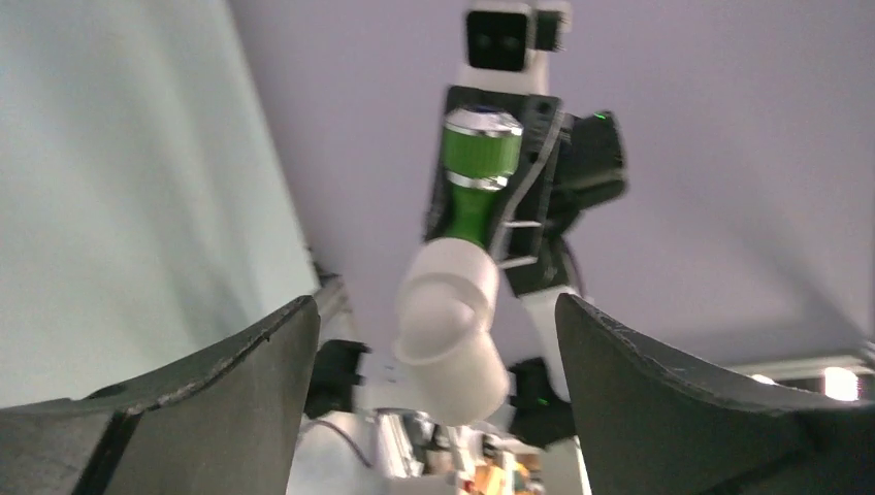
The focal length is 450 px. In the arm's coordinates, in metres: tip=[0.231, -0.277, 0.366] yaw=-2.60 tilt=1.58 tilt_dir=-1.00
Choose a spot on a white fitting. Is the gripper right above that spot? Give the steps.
White fitting: pixel (448, 356)
Going straight down, the gripper lands: left of the picture
Gap right in the picture ~ 0.014 m
Gap up in the picture ~ -0.013 m
Picture right, in the arm's axes = (cos(yaw), sin(yaw)) = (cos(-2.60), sin(-2.60)) = (-0.857, -0.516)
Picture up, in the arm's axes = (-sin(yaw), cos(yaw)) = (0.516, -0.857)
Move = gap right * picture right + gap up * picture up = 0.014 * (-0.857, -0.516) + (-0.013) * (0.516, -0.857) = (-0.019, 0.004) m
Goal = tip + move = (0.231, -0.277) + (-0.019, 0.004) = (0.212, -0.273) m
Length of the move = sqrt((-0.019)**2 + 0.004**2) = 0.019 m
Lined up (within 0.02 m)? 0.019 < 0.02, so yes
